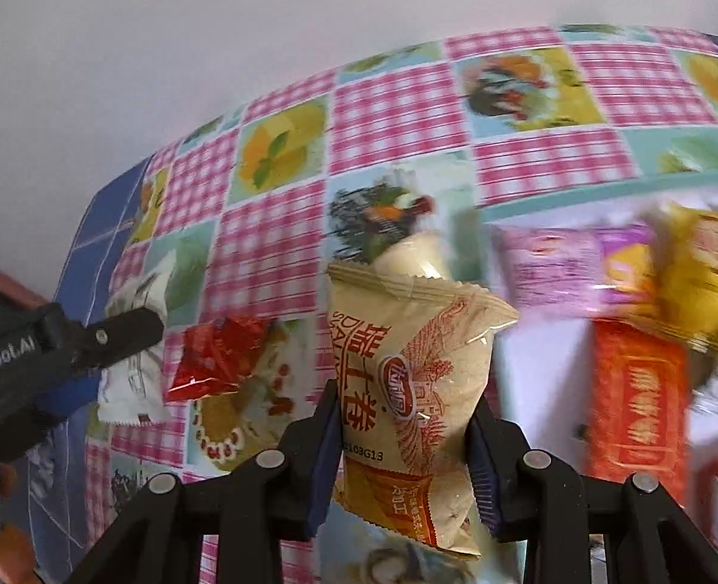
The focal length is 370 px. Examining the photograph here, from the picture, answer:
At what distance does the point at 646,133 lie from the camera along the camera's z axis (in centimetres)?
20.7

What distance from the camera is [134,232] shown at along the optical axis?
0.425 m

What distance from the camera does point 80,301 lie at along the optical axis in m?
0.433

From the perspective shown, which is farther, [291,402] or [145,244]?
[145,244]

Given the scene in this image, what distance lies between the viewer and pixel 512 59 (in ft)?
0.915

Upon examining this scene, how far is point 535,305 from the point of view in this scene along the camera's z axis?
17.1 cm

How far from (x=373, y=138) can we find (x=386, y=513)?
0.941 feet

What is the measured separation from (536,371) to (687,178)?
16.5 cm

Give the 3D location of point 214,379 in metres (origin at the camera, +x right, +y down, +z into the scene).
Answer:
(-0.090, 0.053, 0.211)

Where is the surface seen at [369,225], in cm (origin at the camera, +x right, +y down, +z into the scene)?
(0.8, -4.9, 26.9)

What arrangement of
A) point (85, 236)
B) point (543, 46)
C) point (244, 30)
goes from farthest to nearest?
point (85, 236) > point (244, 30) > point (543, 46)

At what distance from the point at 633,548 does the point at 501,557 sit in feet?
0.476

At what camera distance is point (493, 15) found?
0.955 feet

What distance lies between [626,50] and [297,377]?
426 mm

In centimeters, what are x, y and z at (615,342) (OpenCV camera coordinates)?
(13.2, 2.7, 15.7)

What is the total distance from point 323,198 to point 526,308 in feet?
0.621

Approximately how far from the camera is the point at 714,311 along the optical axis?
115 millimetres

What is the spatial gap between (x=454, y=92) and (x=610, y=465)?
30.7cm

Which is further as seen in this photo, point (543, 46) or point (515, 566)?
point (543, 46)

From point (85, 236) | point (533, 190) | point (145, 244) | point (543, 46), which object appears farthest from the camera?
point (85, 236)

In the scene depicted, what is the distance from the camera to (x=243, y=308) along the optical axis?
11.30 inches

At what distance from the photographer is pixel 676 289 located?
0.131 m

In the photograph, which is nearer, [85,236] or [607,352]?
[607,352]
